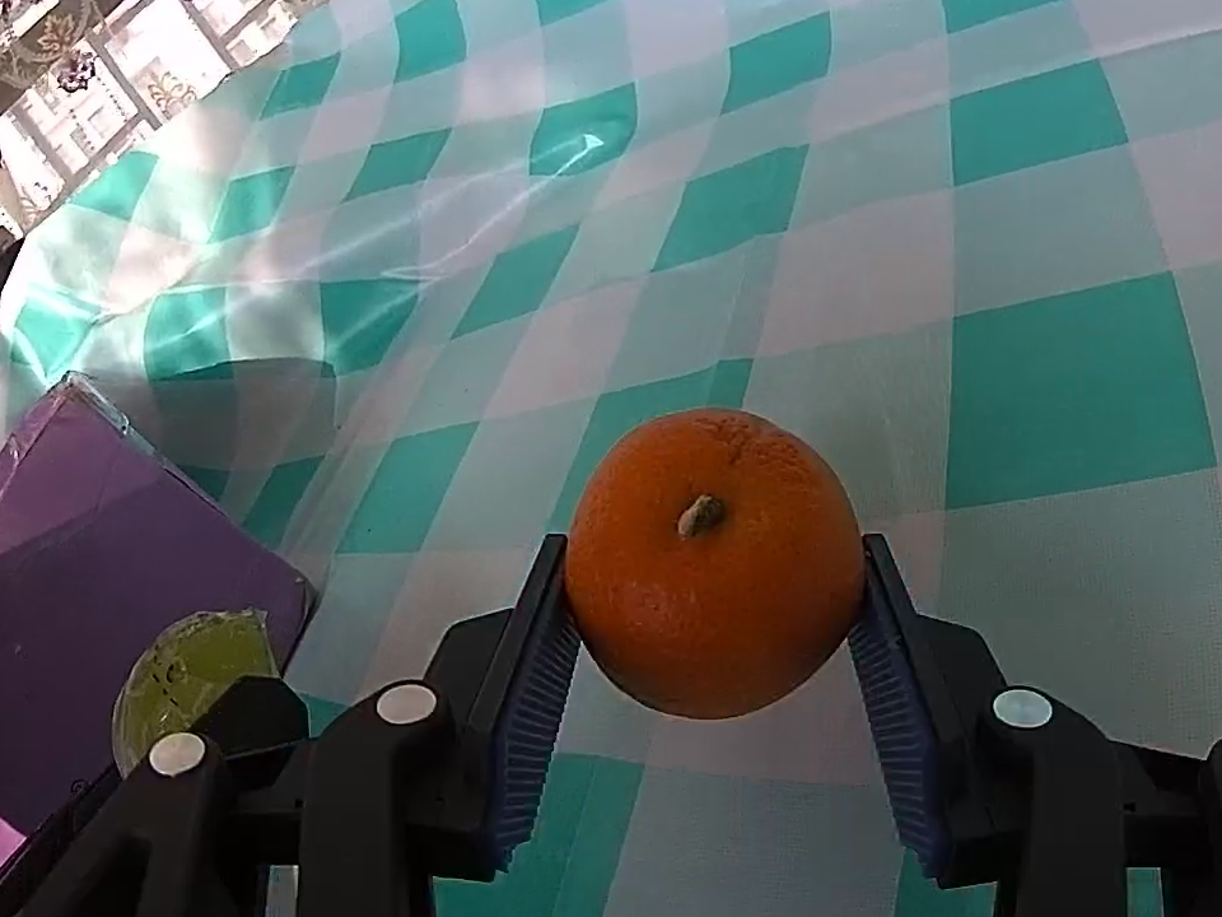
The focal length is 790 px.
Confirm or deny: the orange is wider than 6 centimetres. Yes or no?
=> No
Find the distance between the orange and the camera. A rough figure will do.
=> The orange lies at roughly 10 centimetres from the camera.
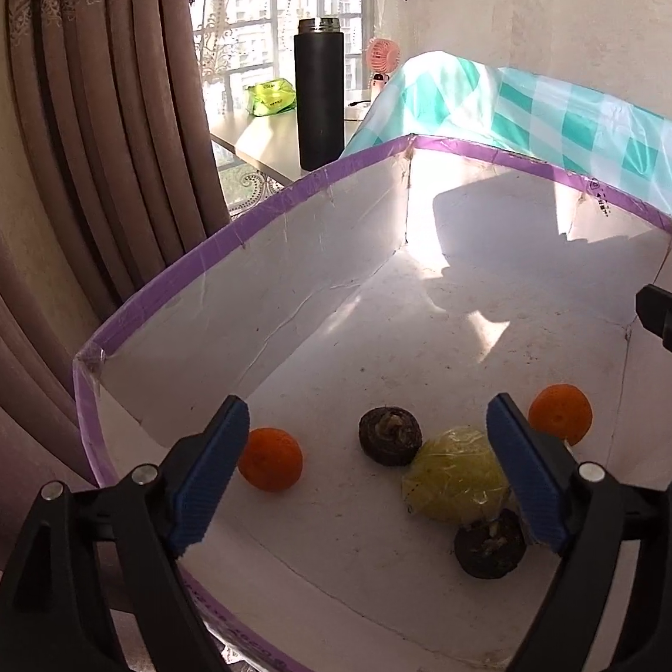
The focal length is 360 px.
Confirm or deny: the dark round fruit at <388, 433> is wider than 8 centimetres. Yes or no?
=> No
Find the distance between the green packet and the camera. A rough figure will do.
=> The green packet lies at roughly 78 centimetres from the camera.
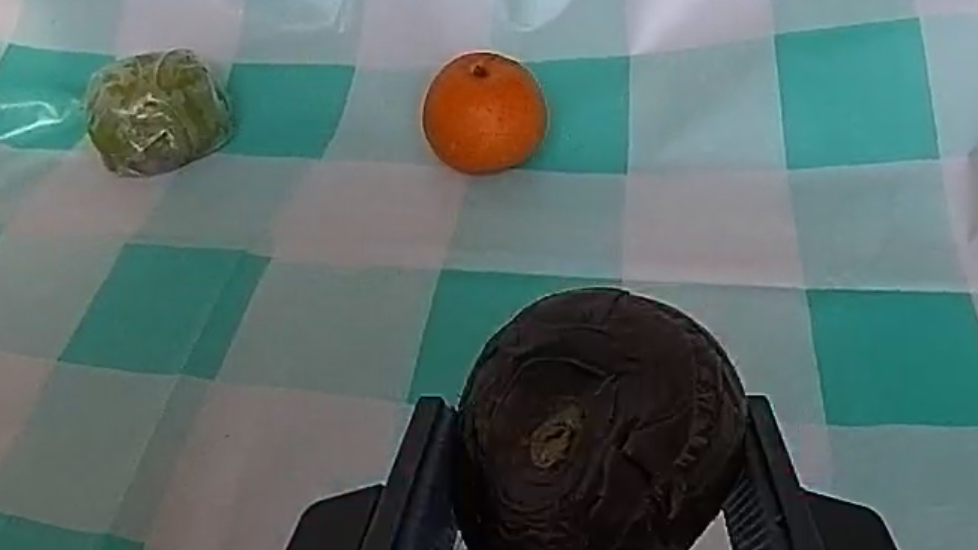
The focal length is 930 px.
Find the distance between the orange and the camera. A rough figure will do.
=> The orange lies at roughly 32 centimetres from the camera.
